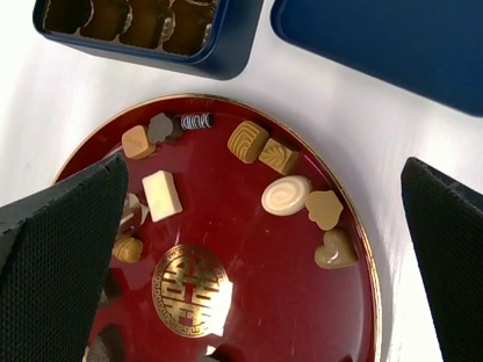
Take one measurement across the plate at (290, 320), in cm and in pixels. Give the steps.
Physical size: about 19.1 cm
Opposite edges: (216, 97), (219, 354)
Size in pixels = sqrt((219 - 216)^2 + (354 - 97)^2) = 257 px
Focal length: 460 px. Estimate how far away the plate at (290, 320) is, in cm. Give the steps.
Depth = focal length * physical size / size in pixels = 460 * 19.1 / 257 = 34.2 cm
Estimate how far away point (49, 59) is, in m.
0.452
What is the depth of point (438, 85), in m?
0.309
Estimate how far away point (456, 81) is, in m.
0.305
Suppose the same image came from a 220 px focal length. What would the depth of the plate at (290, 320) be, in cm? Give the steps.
Depth = focal length * physical size / size in pixels = 220 * 19.1 / 257 = 16.4 cm
